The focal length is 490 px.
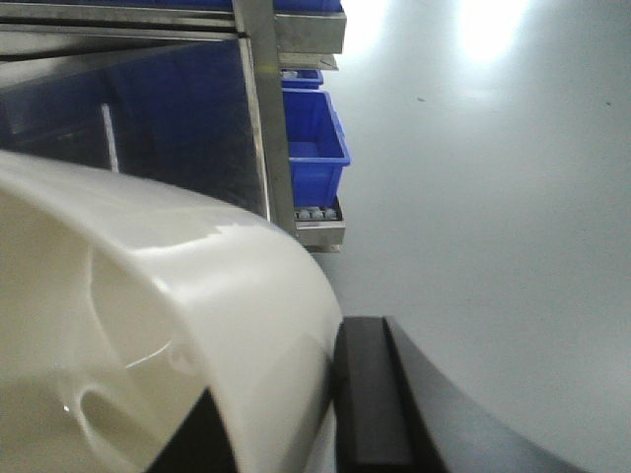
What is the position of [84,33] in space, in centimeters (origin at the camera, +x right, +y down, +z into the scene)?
(-33.0, -26.8, 70.8)

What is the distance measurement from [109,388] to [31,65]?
646 millimetres

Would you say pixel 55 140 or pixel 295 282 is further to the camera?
pixel 55 140

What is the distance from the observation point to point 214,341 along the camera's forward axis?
0.077 metres

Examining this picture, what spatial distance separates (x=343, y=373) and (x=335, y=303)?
3.6 centimetres

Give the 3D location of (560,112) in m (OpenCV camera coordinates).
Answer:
(0.985, -0.432, 1.971)

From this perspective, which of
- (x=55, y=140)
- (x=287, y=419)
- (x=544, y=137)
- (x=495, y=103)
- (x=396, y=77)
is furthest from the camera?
(x=396, y=77)

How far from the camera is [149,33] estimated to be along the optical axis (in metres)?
0.728

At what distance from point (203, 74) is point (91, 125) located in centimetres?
16.3

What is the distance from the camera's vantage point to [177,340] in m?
0.167

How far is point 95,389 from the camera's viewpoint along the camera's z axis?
0.536 ft

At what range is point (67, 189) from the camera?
0.092m

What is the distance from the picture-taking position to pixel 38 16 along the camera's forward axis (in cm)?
69.2

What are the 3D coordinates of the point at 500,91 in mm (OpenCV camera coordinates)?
(671, -467, 1773)

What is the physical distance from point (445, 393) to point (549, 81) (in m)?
2.756

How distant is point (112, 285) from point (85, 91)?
0.541 meters

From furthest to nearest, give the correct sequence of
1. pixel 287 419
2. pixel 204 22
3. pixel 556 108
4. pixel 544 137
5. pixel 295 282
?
pixel 556 108, pixel 544 137, pixel 204 22, pixel 295 282, pixel 287 419

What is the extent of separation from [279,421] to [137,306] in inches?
3.82

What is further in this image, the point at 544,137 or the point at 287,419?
the point at 544,137

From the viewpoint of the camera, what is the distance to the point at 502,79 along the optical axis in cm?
204.8

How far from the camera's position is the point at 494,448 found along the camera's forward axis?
70mm

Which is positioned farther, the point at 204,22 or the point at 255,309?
the point at 204,22

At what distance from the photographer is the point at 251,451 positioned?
0.076 metres
